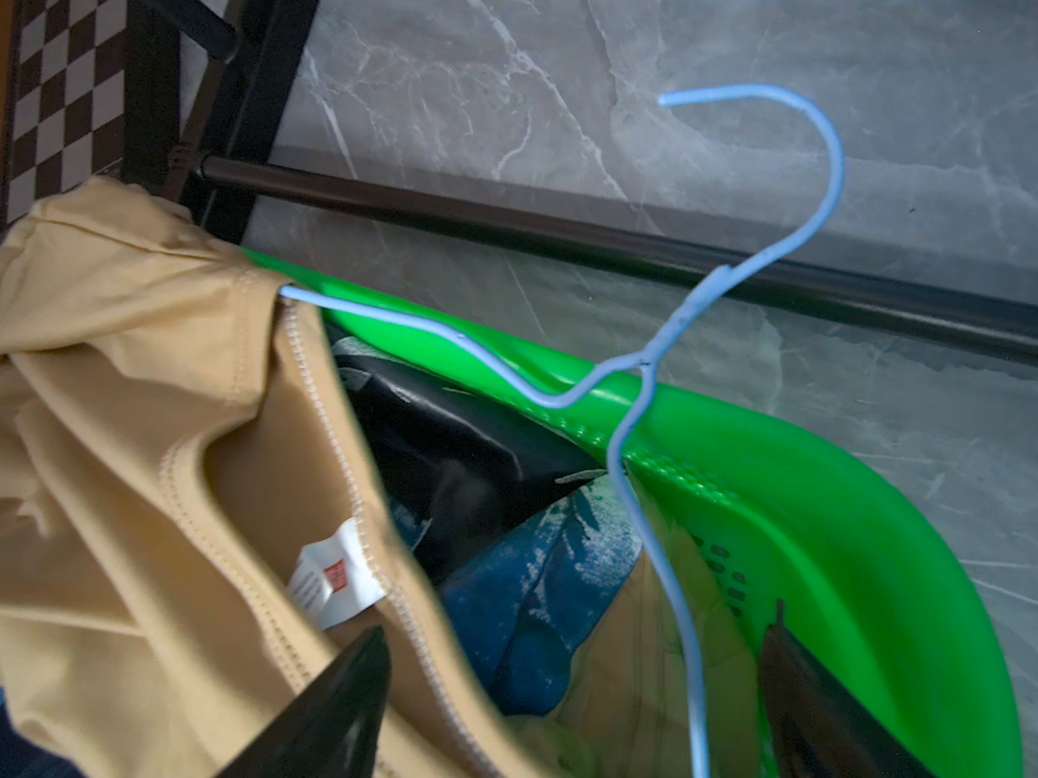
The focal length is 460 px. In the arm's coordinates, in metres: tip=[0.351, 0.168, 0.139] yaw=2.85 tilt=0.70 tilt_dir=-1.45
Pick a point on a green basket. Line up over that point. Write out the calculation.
Green basket: at (904, 596)
Going straight down, the gripper lands at: (637, 582)
Gap right in the image: about 0.070 m
Gap up in the image: about 0.007 m (measured parallel to the ground, though from here the point appears below the landing spot)
Image right, in the arm's axes = (cos(yaw), sin(yaw)) = (cos(2.85), sin(2.85)) = (-0.958, 0.287)
Image up, in the arm's axes = (-sin(yaw), cos(yaw)) = (-0.287, -0.958)
Move = gap right * image right + gap up * image up = 0.070 * (-0.958, 0.287) + 0.007 * (-0.287, -0.958) = (-0.069, 0.013) m
Goal = tip + move = (0.351, 0.168) + (-0.069, 0.013) = (0.282, 0.181) m
Length of the move = sqrt((-0.069)^2 + 0.013^2) = 0.070 m
Lined up before moving (within 0.02 m)? 0.070 >= 0.02, so no
